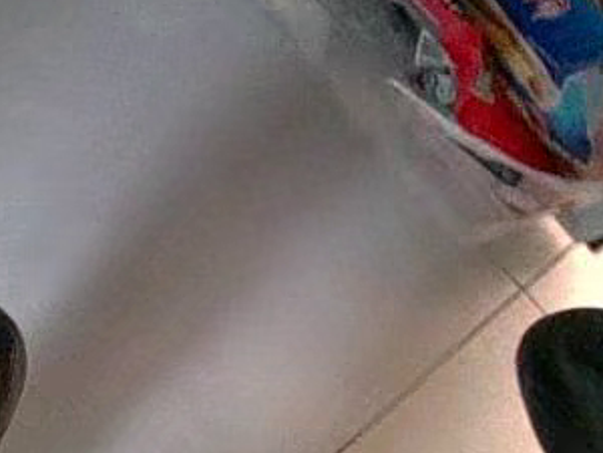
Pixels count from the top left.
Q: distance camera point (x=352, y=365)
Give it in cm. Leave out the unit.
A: 63.3
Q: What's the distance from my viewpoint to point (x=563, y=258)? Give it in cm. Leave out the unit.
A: 66.5
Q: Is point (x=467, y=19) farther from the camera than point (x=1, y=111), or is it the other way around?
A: point (x=1, y=111)
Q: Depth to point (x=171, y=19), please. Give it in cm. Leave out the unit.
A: 65.7
